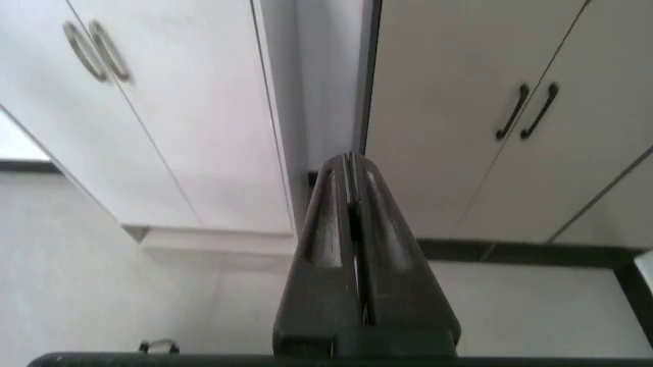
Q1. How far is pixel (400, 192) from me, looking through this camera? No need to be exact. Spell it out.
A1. Eighty-eight centimetres

